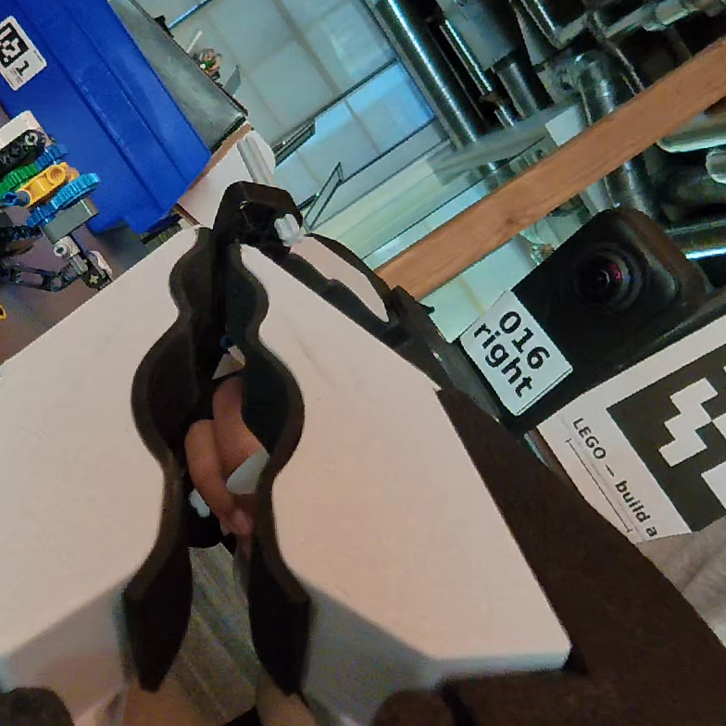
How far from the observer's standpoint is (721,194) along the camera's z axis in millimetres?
3680

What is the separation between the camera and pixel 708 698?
0.070 meters

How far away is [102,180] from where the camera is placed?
0.487 m

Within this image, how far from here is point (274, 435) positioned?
104 millimetres

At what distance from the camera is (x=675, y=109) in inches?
118.38

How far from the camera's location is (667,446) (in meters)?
0.800
